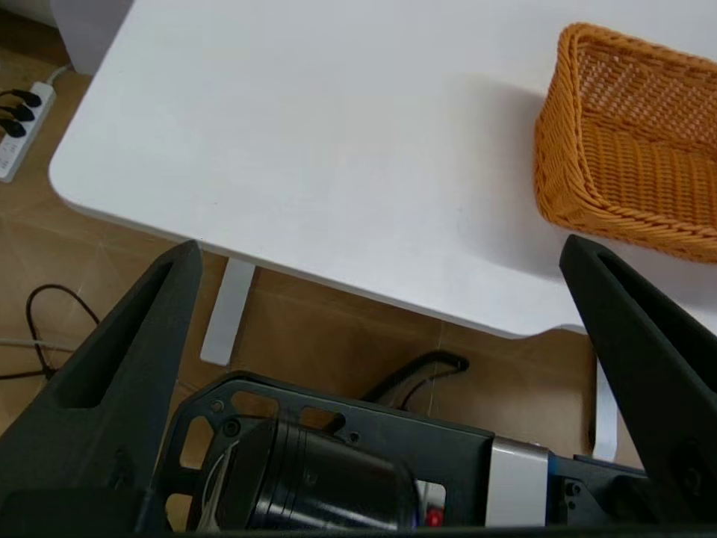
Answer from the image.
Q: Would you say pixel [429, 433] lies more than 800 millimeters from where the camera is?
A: no
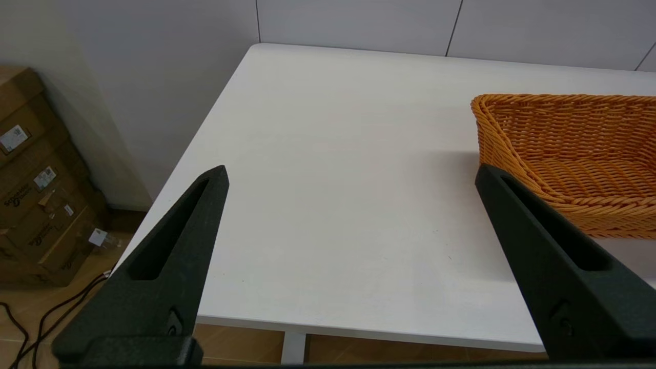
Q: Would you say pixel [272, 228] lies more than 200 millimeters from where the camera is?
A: yes
